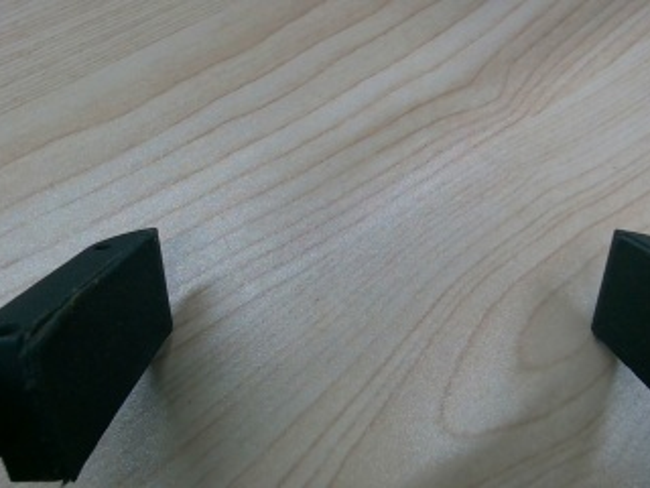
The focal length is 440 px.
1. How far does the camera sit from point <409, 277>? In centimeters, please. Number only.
7.4
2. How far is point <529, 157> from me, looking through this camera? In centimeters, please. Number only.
8.3
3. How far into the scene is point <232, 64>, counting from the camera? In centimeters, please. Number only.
9.5
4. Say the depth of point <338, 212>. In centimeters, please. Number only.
7.9
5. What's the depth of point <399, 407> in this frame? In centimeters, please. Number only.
6.6
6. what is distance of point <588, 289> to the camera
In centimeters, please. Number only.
7.2
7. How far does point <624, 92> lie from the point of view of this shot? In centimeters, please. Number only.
8.8
